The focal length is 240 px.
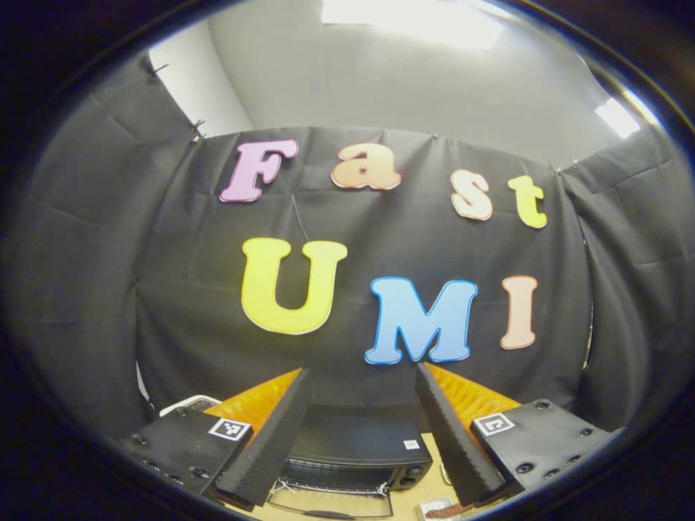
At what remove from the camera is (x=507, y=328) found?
2.181 feet

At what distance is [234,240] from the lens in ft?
2.505

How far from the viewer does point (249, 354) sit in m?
0.666

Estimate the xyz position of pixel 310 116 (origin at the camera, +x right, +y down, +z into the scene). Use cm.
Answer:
(-40.6, -171.4, 196.1)

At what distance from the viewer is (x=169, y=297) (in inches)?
27.27

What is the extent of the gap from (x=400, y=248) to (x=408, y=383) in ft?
1.702

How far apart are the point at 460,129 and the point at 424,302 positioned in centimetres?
211.7

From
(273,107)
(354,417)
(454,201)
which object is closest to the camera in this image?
(354,417)

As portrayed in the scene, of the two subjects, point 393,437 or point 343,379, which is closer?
point 393,437

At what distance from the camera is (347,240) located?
75.3 cm

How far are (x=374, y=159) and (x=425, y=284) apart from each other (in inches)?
22.18

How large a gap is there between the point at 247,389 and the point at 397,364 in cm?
53.1

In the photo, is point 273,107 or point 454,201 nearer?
point 454,201

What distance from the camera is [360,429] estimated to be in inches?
17.60

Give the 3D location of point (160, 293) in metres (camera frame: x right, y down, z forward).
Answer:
(-0.748, 0.144, 0.691)

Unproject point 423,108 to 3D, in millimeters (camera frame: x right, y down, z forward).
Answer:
(692, -1630, 1652)

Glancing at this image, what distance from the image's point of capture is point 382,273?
2.389ft

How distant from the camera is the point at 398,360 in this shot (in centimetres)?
66.5

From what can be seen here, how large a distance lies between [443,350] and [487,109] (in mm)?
2300

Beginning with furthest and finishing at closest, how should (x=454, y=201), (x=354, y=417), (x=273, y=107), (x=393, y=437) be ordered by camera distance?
(x=273, y=107)
(x=454, y=201)
(x=354, y=417)
(x=393, y=437)

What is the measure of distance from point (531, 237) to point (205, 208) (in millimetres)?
1348

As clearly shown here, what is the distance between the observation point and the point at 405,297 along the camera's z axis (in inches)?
27.83

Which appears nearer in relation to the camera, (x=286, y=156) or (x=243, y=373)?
(x=243, y=373)
